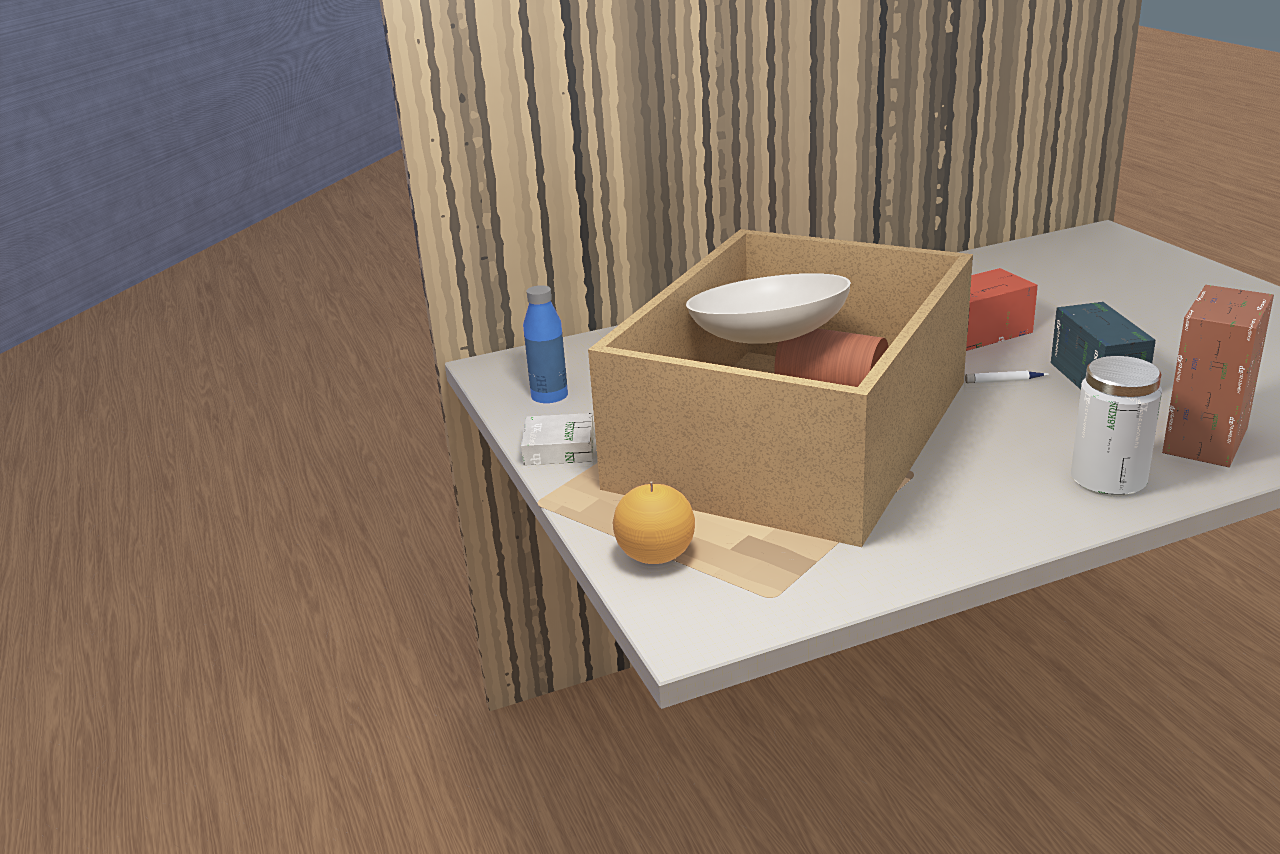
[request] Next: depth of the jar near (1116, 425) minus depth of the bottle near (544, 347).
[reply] -0.28 meters
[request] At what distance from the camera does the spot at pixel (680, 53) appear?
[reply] 1.61 meters
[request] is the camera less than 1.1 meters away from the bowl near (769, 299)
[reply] No
